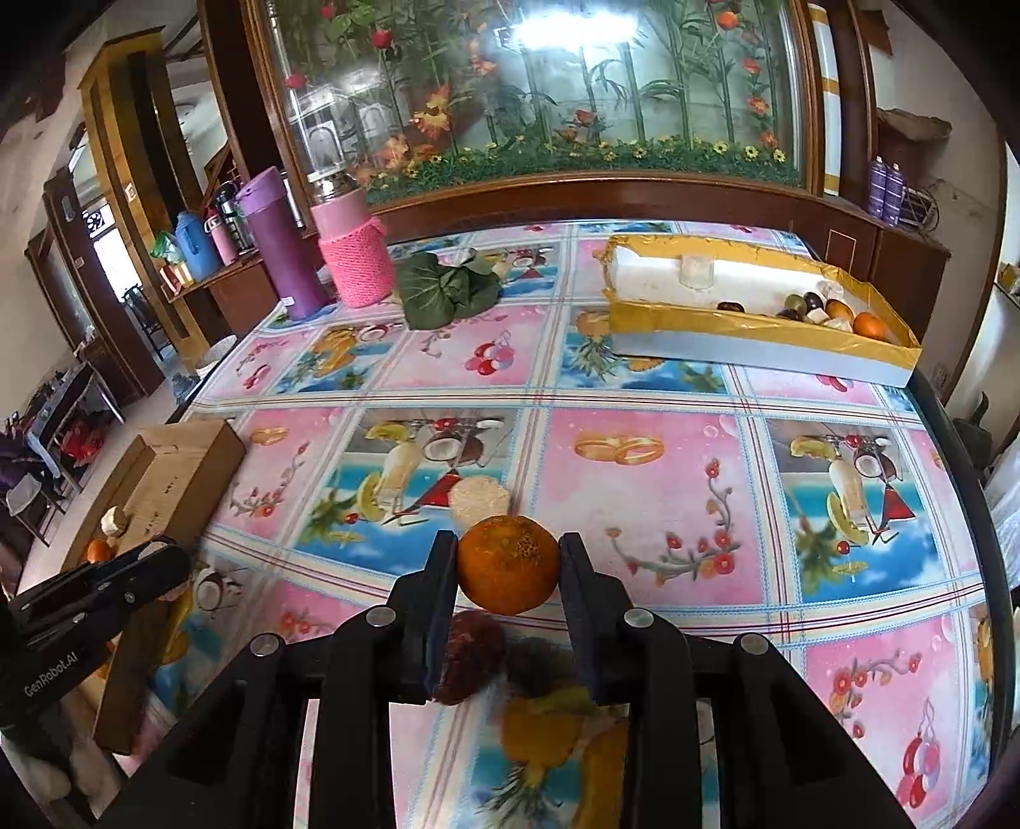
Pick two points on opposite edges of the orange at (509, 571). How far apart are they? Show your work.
Real size ≈ 3.0 cm
Edge pixels: (509, 515), (509, 615)
Size in the image = 615 - 515 = 100 px
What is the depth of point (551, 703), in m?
0.138
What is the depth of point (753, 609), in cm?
14.5
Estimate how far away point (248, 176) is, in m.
1.052
